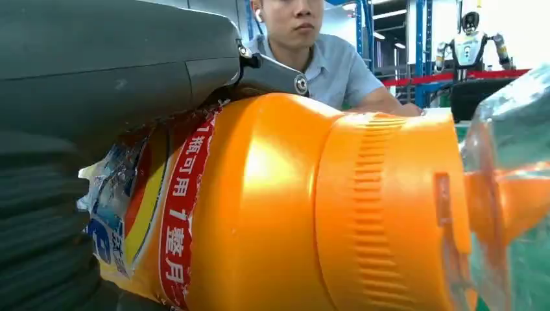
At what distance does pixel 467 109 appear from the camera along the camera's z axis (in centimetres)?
69.4

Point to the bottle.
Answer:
(272, 207)
